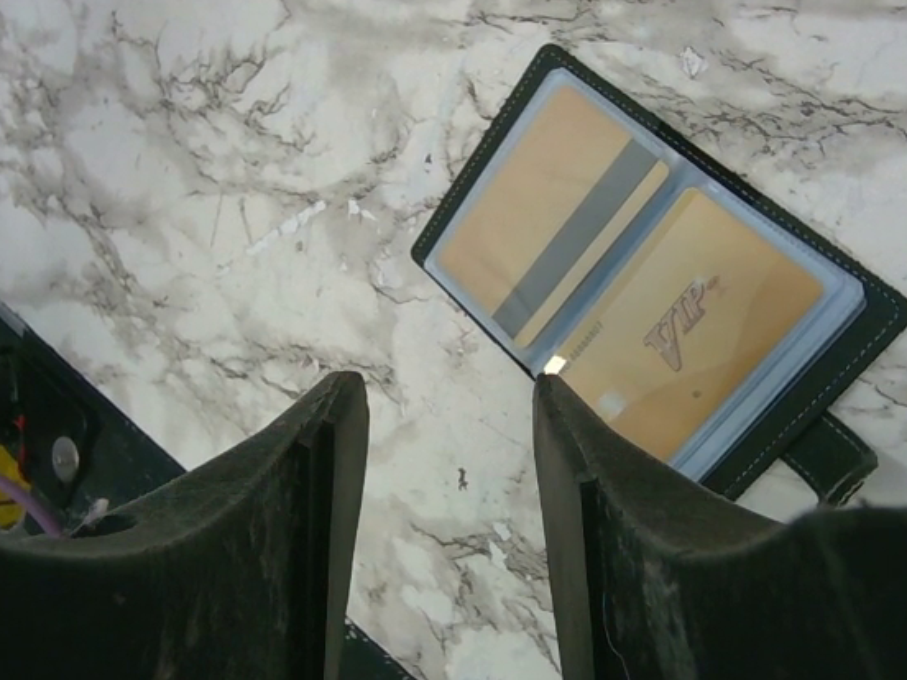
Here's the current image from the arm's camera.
(1) Moving the card holder at pixel <538, 219> horizontally to reach the gold credit card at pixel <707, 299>: right or left?
A) right
B) left
Solution: A)
(2) Would a 0.3 metres forward shift leave the gripper's fingertips beyond the card holder at pixel <538, 219>?
A) Yes
B) No
Solution: A)
(3) Is it true that advancing the gripper 0.09 metres would make its fingertips overshoot the gold credit card?
A) No
B) Yes
Solution: B)
